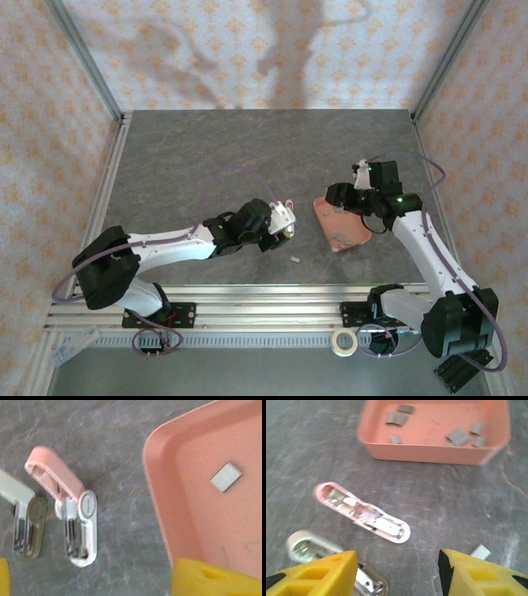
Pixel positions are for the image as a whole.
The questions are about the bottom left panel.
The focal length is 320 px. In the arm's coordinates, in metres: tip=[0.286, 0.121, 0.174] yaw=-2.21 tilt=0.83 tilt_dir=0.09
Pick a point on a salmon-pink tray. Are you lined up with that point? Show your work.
Salmon-pink tray: at (155, 465)
Where the gripper would land if lowered straight down: (223, 526)
Gap right in the picture ~ -0.034 m
Gap up in the picture ~ 0.042 m
Picture right, in the arm's axes = (cos(yaw), sin(yaw)) = (cos(-2.21), sin(-2.21)) = (-0.597, -0.803)
Picture up, in the arm's axes = (-sin(yaw), cos(yaw)) = (0.803, -0.597)
Move = gap right * picture right + gap up * picture up = -0.034 * (-0.597, -0.803) + 0.042 * (0.803, -0.597) = (0.054, 0.002) m
Target = tip + move = (0.286, 0.121) + (0.054, 0.002) = (0.340, 0.123) m
Length of the move = sqrt(0.054**2 + 0.002**2) = 0.054 m
Lined up (within 0.02 m)? 0.054 >= 0.02, so no
